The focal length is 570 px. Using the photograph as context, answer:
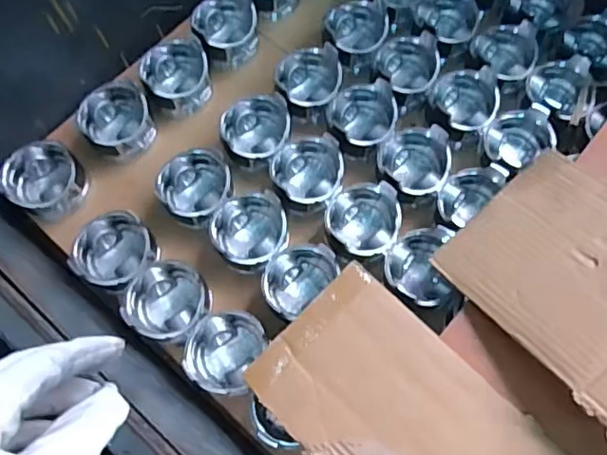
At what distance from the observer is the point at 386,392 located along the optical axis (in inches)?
21.82

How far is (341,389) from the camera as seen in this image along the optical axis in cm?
55.9

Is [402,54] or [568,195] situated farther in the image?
[402,54]

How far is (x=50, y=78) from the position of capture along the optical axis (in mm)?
712

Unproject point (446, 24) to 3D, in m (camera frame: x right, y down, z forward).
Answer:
(0.202, -0.286, 0.796)

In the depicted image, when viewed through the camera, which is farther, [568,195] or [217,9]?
[217,9]

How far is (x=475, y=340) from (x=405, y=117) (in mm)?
326

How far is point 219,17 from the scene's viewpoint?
783 millimetres

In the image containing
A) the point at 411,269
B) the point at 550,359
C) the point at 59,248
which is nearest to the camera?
the point at 550,359

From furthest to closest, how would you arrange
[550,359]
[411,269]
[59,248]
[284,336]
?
1. [59,248]
2. [411,269]
3. [284,336]
4. [550,359]

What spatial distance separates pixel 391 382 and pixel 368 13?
0.498 m

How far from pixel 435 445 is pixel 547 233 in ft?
0.785

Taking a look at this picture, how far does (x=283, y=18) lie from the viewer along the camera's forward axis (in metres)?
0.829

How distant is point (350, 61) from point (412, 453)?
1.556 ft

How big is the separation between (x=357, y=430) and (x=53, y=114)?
1.786 feet

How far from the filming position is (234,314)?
643 millimetres

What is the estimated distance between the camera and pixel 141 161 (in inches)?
29.98

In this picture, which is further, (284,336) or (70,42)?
(70,42)

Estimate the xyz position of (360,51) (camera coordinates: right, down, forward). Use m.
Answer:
(0.075, -0.229, 0.742)

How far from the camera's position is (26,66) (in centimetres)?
66.8

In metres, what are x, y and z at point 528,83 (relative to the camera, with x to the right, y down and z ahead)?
(0.288, -0.185, 0.724)

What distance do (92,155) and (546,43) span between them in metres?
0.626

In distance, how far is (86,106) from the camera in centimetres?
72.0
